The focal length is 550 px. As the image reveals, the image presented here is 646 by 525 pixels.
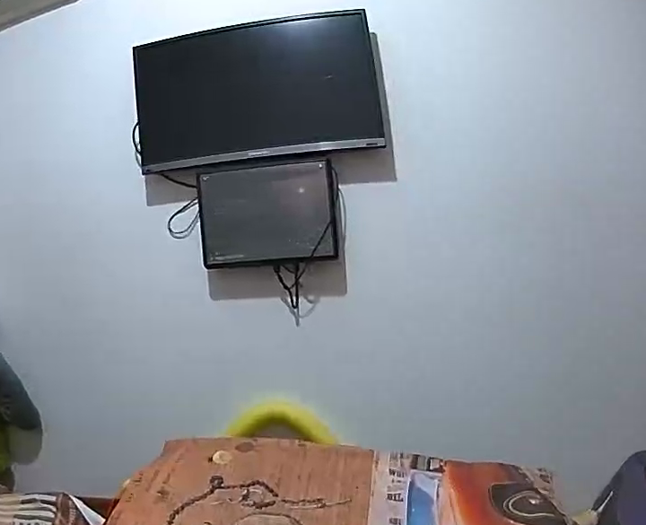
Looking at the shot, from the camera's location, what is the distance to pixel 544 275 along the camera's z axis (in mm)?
1577

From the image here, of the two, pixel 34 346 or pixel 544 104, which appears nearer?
pixel 544 104

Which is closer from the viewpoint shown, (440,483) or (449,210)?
(440,483)

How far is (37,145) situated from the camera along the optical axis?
1.751 m

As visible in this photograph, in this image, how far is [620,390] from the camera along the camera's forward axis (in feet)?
5.072

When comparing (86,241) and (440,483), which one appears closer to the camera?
(440,483)

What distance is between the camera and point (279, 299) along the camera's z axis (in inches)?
65.40

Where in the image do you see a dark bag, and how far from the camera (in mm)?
(638,514), 1307 mm

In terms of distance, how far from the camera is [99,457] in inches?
67.85

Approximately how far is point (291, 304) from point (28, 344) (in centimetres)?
95.1

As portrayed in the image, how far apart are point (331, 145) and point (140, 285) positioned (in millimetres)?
743

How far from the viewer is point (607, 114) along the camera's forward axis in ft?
5.106

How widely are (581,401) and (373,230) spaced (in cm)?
82.5

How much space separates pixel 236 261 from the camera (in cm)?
159.5

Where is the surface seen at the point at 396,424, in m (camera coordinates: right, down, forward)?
(0.230, 0.477, 1.623)

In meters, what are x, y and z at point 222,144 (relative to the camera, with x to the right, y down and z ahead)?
(-0.283, -0.353, 1.601)

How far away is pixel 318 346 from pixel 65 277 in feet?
2.880

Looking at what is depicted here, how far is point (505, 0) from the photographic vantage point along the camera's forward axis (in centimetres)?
158.8
